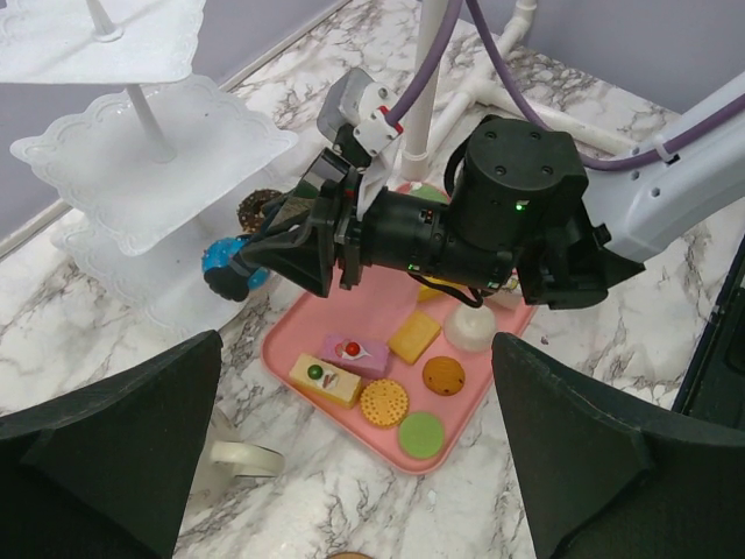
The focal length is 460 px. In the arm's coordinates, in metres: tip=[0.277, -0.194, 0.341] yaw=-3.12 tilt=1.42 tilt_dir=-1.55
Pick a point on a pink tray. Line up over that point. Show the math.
Pink tray: pixel (368, 311)
Spot straight below the gripper: (370, 485)
Gap right in the picture ≈ -0.003 m
Gap up in the picture ≈ 0.178 m
Picture right, in the arm's axes = (cos(yaw), sin(yaw)) = (cos(-3.12), sin(-3.12)) = (-1.000, -0.022)
Picture up, in the arm's axes = (-sin(yaw), cos(yaw)) = (0.022, -1.000)
Move = gap right * picture right + gap up * picture up = -0.003 * (-1.000, -0.022) + 0.178 * (0.022, -1.000) = (0.007, -0.178) m
Goal = tip + move = (0.277, -0.194) + (0.007, -0.178) = (0.284, -0.372) m
Length of the move = sqrt(0.007^2 + (-0.178)^2) = 0.178 m
Lined up to begin with (within 0.02 m)? 0.178 >= 0.02, so no
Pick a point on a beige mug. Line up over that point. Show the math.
Beige mug: pixel (226, 457)
Spot straight below the gripper: (370, 485)
Gap right in the picture ≈ -0.110 m
Gap up in the picture ≈ 0.008 m
Picture right, in the arm's axes = (cos(yaw), sin(yaw)) = (cos(-3.12), sin(-3.12)) = (-1.000, -0.022)
Picture up, in the arm's axes = (-sin(yaw), cos(yaw)) = (0.022, -1.000)
Move = gap right * picture right + gap up * picture up = -0.110 * (-1.000, -0.022) + 0.008 * (0.022, -1.000) = (0.110, -0.006) m
Goal = tip + move = (0.277, -0.194) + (0.110, -0.006) = (0.387, -0.200) m
Length of the move = sqrt(0.110^2 + (-0.006)^2) = 0.110 m
Lined up to begin with (within 0.02 m)? 0.110 >= 0.02, so no
